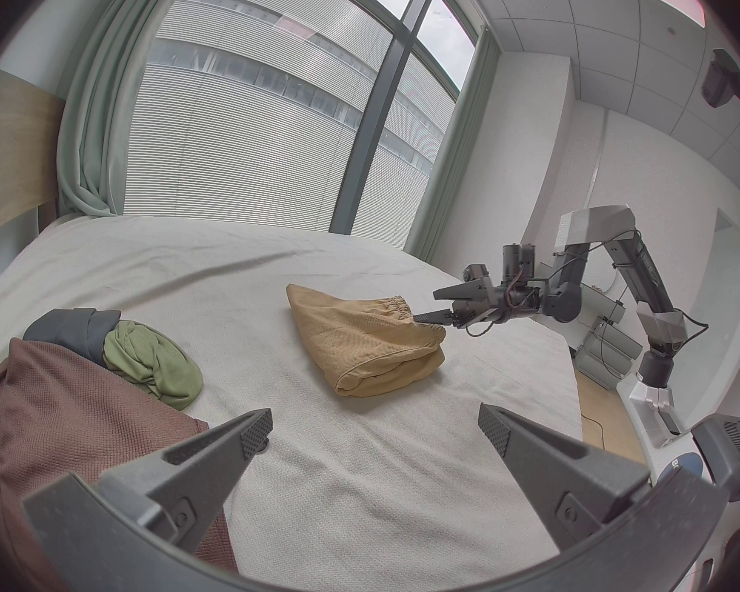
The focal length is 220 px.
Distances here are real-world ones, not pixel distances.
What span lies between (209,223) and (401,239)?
1559 millimetres

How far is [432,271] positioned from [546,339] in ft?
2.282

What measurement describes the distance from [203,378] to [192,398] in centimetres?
3.6

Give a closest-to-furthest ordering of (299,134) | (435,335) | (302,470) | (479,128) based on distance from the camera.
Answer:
1. (302,470)
2. (435,335)
3. (299,134)
4. (479,128)

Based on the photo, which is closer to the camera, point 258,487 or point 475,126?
point 258,487

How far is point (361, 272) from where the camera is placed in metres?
0.778

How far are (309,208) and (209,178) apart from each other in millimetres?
631

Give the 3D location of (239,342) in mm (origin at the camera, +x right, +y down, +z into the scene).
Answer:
(-192, 68, 292)

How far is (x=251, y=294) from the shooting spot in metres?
0.415

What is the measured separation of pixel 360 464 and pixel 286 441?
0.267ft

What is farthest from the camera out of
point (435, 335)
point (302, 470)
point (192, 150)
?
point (192, 150)

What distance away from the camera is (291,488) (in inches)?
5.97

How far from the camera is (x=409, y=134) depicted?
1.481 metres

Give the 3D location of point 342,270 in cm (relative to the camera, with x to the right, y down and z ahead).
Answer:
(-9.1, -8.4, 72.8)

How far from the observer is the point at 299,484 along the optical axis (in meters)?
0.158

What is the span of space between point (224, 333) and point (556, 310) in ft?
1.712

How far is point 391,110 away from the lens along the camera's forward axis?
4.214 ft

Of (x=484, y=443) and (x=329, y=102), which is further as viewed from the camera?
(x=329, y=102)

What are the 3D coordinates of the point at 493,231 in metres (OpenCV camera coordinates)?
(1.154, -0.608, 1.853)

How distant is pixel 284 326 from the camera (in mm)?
366

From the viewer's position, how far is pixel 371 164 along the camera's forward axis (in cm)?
140.2

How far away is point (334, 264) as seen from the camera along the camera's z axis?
774mm

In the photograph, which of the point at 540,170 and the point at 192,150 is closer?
the point at 192,150
